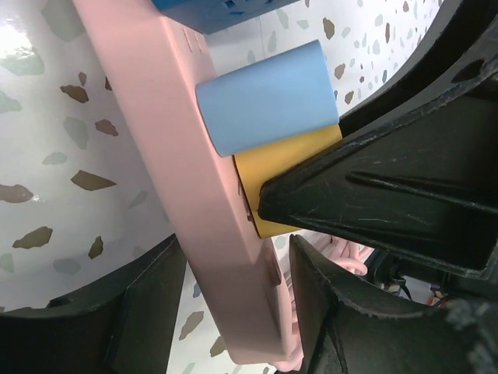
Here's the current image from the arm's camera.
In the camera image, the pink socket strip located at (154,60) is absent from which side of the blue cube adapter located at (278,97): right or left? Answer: right
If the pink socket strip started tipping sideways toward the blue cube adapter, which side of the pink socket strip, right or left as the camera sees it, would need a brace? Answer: right
